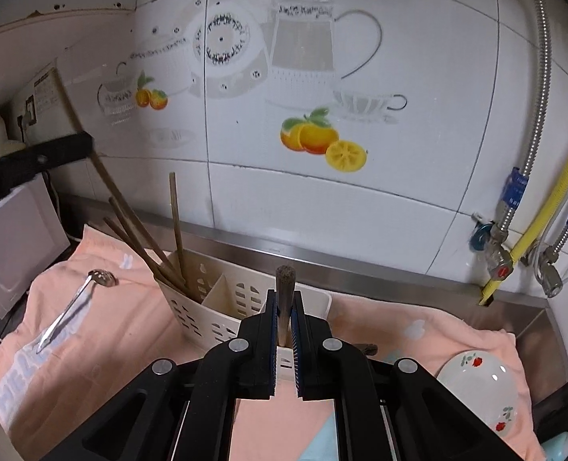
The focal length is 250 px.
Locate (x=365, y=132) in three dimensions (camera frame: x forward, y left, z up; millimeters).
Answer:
(236, -87, 104)

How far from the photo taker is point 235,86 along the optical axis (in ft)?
0.790

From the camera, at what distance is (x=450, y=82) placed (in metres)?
0.173

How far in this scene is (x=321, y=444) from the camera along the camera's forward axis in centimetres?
21.5

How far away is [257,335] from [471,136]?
0.279m

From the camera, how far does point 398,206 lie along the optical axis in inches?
10.66

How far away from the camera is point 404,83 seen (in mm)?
192

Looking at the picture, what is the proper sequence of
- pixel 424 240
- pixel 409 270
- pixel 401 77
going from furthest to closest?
1. pixel 409 270
2. pixel 424 240
3. pixel 401 77

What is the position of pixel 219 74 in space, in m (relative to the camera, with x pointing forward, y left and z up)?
(0.235, 0.073, 0.181)

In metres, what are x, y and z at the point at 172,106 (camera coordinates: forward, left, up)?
(0.272, 0.147, 0.165)

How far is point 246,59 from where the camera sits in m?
0.219

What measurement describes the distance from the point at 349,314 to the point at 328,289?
5.4 centimetres

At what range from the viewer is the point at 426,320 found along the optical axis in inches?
12.29

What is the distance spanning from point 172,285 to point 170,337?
0.473ft

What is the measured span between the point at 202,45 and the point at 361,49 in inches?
7.04

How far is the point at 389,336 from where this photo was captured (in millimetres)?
341

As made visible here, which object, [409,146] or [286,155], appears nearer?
[409,146]

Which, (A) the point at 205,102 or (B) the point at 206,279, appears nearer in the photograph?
(A) the point at 205,102

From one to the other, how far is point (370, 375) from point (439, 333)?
0.355 meters

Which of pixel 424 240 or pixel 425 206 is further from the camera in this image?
pixel 424 240

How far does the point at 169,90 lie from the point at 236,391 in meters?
0.333

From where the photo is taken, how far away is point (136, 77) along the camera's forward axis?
253 millimetres

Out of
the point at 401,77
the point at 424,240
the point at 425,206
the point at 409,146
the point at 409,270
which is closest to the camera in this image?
the point at 401,77
